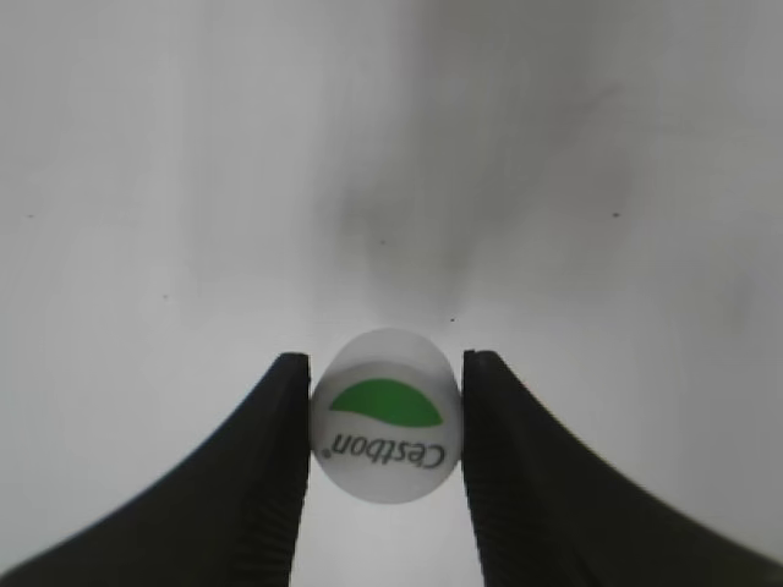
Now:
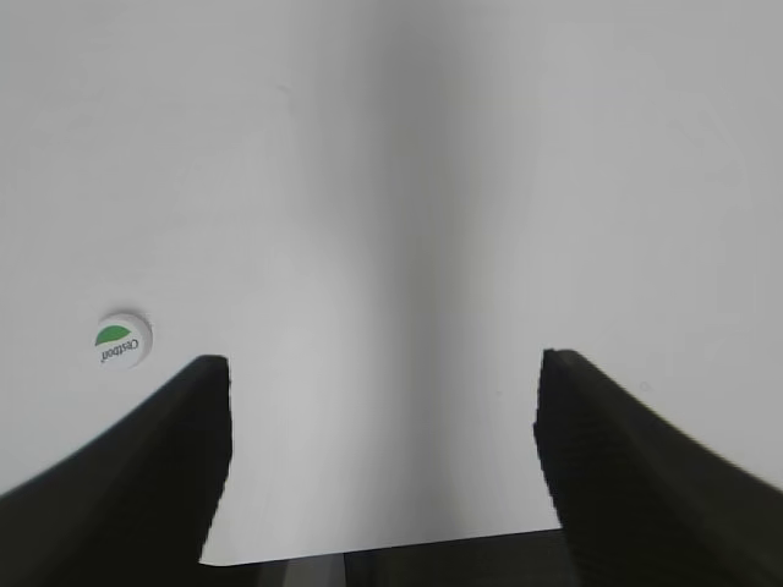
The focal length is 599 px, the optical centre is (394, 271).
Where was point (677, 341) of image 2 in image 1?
out of view
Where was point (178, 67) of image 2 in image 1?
out of view
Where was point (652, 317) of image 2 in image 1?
out of view
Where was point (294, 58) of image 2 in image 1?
out of view
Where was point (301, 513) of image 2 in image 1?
out of view
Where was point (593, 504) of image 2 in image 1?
on the gripper
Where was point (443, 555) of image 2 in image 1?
out of view
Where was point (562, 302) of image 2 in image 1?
out of view
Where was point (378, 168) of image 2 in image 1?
out of view
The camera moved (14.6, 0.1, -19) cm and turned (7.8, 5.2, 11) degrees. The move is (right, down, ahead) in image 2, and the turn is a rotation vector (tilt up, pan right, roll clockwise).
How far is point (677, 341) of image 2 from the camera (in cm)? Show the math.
Match in image 1: out of view, so can't triangulate
Depth by eye: about 35.8 cm
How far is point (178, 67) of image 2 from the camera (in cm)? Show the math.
Match in image 1: out of view, so can't triangulate
Depth by eye: about 32.9 cm
